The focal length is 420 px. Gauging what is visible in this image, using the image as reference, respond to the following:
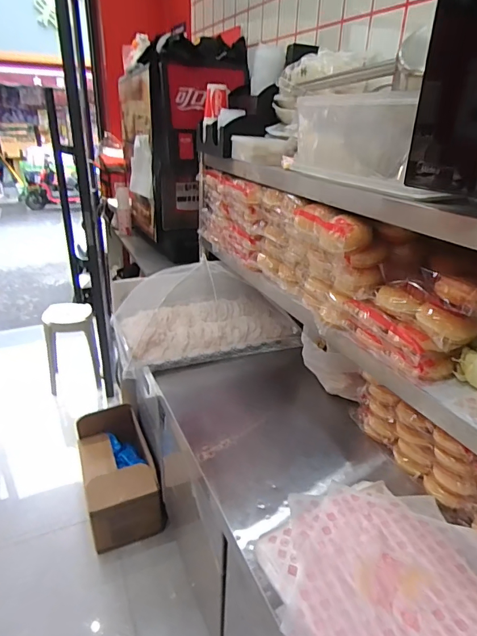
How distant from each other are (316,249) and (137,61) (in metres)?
1.227

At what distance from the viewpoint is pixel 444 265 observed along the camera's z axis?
2.581 feet

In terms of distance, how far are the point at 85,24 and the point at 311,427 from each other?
2.555 m

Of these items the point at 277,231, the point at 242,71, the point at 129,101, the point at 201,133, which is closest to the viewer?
the point at 277,231

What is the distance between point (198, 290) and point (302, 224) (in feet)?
2.239

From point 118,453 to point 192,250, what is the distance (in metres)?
0.845

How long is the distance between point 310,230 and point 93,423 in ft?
4.230

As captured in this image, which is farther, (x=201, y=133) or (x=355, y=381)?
(x=201, y=133)

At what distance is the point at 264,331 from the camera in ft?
4.566

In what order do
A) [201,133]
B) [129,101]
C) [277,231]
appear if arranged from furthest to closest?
1. [129,101]
2. [201,133]
3. [277,231]

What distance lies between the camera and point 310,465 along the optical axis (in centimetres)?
91.1

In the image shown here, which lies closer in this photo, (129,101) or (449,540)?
(449,540)

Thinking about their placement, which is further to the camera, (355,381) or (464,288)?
(355,381)

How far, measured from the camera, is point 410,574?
0.688 metres

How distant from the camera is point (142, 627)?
4.502 ft

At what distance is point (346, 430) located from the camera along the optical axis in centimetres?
101.2

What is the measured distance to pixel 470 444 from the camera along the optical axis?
2.000 feet

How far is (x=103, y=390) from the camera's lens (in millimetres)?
2373

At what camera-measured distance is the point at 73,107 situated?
1632 millimetres

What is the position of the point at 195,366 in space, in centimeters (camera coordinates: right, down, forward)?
(-13.1, 14.6, 126.3)

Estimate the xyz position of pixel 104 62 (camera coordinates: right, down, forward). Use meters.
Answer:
(-0.708, -1.348, 2.206)

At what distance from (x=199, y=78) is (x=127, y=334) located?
92.4 centimetres

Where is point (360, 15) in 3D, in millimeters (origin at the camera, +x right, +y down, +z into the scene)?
(304, -756, 1045)
